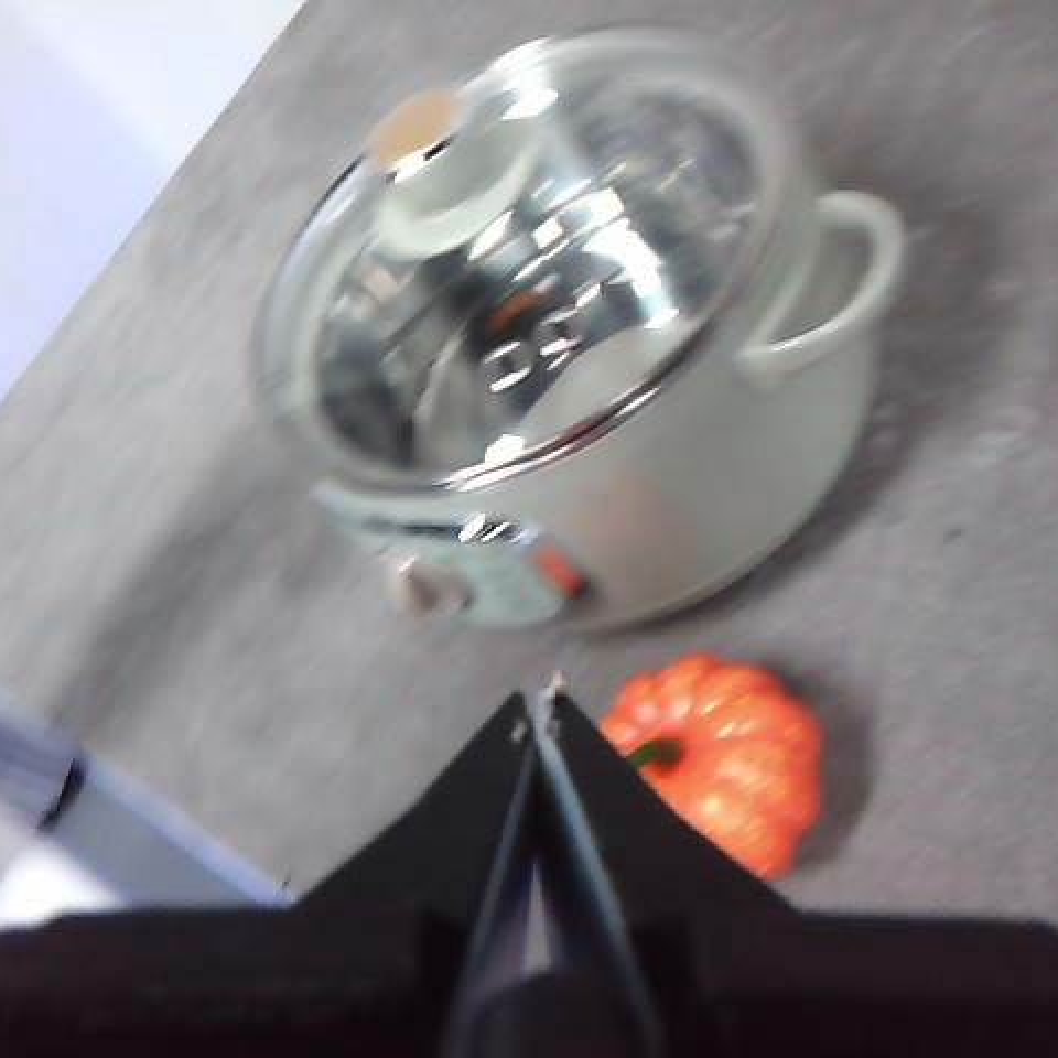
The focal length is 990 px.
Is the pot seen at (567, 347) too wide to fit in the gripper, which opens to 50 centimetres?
no
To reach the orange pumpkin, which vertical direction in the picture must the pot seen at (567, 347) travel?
down
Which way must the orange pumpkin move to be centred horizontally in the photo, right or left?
left
